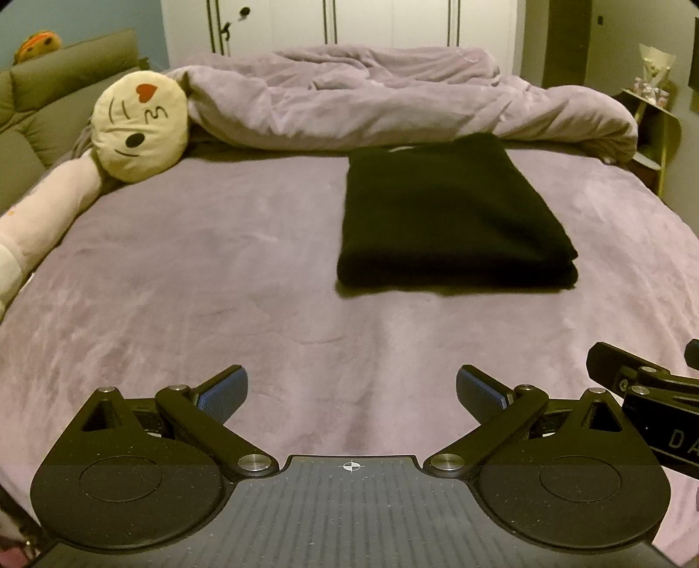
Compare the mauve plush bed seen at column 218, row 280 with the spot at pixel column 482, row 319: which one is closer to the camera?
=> spot at pixel column 482, row 319
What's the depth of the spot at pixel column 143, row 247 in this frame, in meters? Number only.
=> 0.424
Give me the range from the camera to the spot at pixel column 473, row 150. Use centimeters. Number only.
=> 43.1
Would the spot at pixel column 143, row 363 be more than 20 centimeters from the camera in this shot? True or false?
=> True.
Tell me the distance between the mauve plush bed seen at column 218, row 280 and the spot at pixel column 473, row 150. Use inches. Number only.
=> 15.8
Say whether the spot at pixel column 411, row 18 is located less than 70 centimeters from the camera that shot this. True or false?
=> False.
